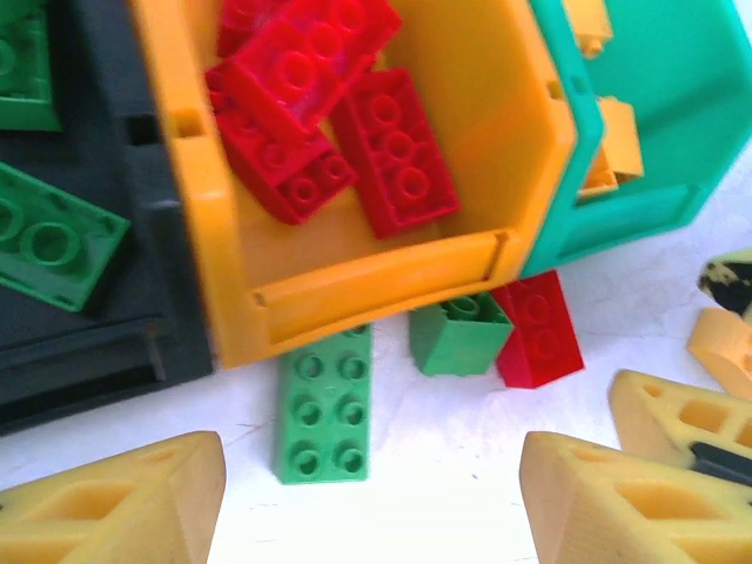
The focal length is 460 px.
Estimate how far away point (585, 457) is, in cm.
7.7
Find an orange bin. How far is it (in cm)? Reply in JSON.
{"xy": [354, 276], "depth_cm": 14.7}
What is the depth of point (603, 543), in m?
0.062
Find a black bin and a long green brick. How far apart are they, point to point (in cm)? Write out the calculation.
Black bin: pixel (107, 346), depth: about 11.9 cm
Long green brick: pixel (320, 405), depth: about 16.0 cm
Gap across the image: about 5.7 cm
Depth gap = 16.0 - 11.9 = 4.1 cm
Straight-line distance = sqrt(gap across the image^2 + depth gap^2) = sqrt(5.7^2 + 4.1^2) = 7.0 cm
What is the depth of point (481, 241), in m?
0.168
